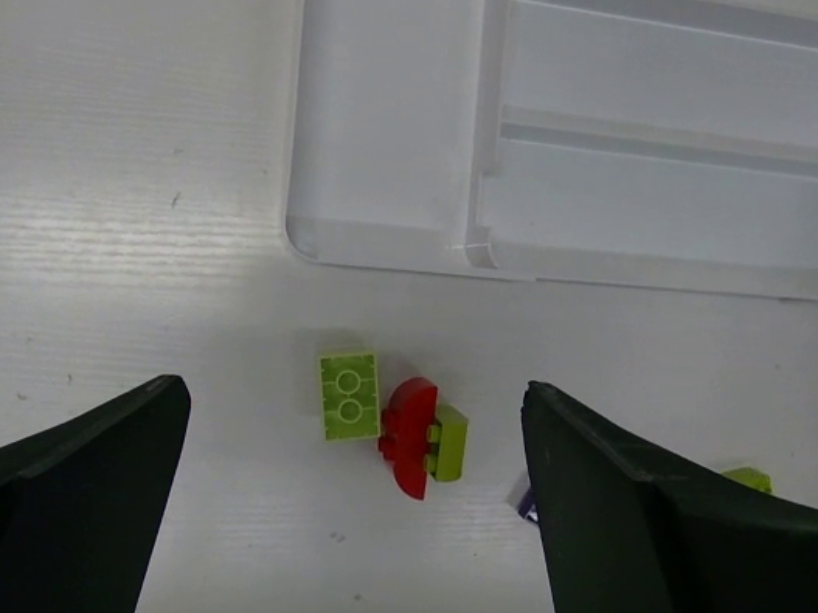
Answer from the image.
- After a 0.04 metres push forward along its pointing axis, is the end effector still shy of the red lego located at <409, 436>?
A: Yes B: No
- A: Yes
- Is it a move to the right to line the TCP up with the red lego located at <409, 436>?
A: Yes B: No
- A: Yes
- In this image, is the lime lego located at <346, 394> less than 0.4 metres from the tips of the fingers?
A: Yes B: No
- A: Yes
